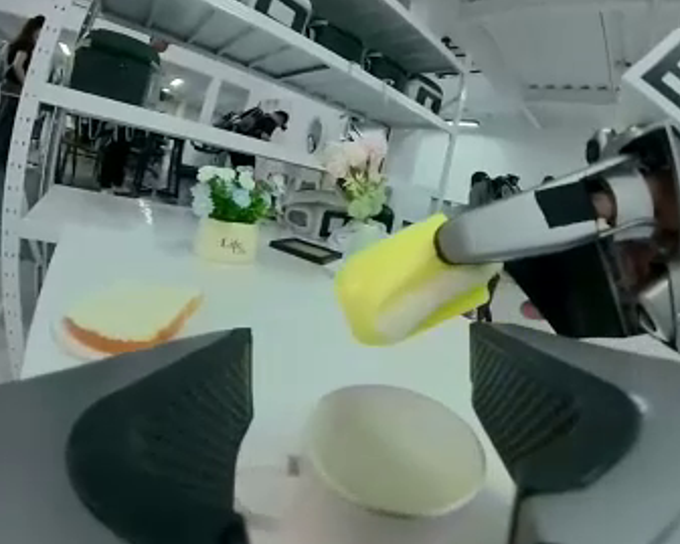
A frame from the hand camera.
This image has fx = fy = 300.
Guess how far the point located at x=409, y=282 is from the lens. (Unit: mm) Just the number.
155
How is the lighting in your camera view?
Bright, with a washed-out look
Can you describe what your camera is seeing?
Two dark gripper fingers are over a white table with a pale cup between them, while another robot arm holds something yellow and potted flowers and a bread-like item sit on the table near white shelving.
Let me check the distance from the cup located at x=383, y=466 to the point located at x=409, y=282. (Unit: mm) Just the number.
84
